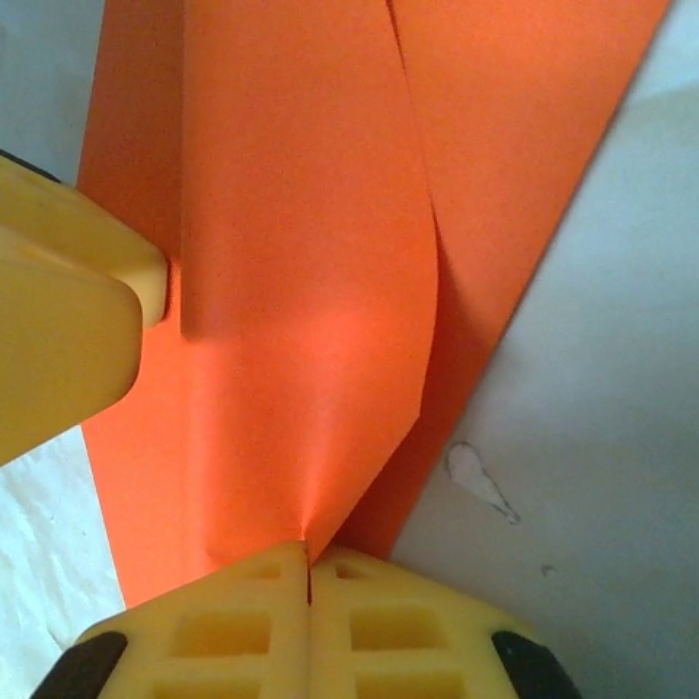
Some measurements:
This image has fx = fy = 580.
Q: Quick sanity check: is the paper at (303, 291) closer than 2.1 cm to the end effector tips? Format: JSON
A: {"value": false}
